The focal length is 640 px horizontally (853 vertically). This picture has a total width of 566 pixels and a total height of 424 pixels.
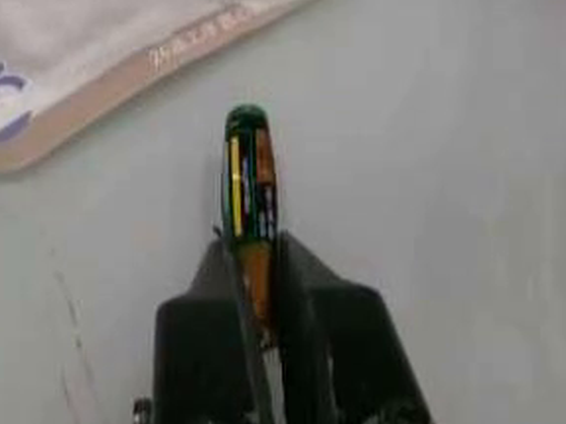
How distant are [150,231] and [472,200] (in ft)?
0.225

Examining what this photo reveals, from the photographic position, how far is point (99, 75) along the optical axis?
0.152m

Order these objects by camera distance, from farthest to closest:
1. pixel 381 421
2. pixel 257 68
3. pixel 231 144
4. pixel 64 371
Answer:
1. pixel 257 68
2. pixel 231 144
3. pixel 64 371
4. pixel 381 421

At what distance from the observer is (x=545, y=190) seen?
0.144 m

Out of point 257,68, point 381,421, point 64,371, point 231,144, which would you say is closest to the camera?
point 381,421

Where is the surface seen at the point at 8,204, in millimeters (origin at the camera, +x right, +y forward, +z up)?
(-62, 135, 2)

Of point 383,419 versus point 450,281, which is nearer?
point 383,419

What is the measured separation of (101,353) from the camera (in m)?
0.119

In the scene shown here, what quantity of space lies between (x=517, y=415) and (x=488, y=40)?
75mm

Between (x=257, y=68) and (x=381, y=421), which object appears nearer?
(x=381, y=421)

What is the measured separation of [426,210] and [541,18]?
2.23 inches

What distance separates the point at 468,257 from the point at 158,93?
0.075m

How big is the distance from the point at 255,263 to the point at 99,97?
0.170ft

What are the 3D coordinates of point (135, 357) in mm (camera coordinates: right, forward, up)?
(-29, 119, -21)

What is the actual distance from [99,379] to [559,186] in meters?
0.101

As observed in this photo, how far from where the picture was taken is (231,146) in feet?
0.449

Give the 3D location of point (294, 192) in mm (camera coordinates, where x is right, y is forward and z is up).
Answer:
(2, 140, 3)

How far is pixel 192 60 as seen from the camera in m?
0.156

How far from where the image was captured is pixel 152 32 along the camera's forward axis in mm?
159

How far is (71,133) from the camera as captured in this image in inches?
5.69

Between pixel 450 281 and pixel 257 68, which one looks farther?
pixel 257 68

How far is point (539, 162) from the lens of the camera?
0.483 ft

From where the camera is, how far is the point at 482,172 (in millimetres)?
145
